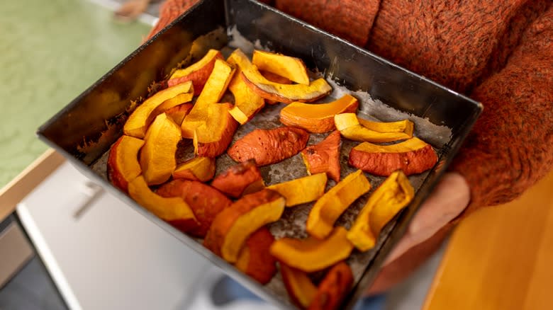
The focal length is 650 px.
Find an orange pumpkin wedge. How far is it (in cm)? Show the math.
Pixel: (284, 89)
Endpoints: (242, 78), (329, 93)
Size in the image = sqrt((329 - 242)^2 + (93 - 78)^2) = 88 px
True size: about 8.5 cm
Depth = focal length * true size / size in the image = 650 * 8.5 / 88 = 62.8 cm
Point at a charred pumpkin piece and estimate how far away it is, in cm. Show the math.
Pixel: (393, 157)
Endpoints: (348, 159), (437, 156)
Size in the image = sqrt((437 - 348)^2 + (159 - 156)^2) = 89 px
True size: about 8.0 cm
Depth = focal length * true size / size in the image = 650 * 8.0 / 89 = 58.4 cm
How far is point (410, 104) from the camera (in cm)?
60.8
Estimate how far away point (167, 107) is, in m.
0.612
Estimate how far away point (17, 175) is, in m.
0.655
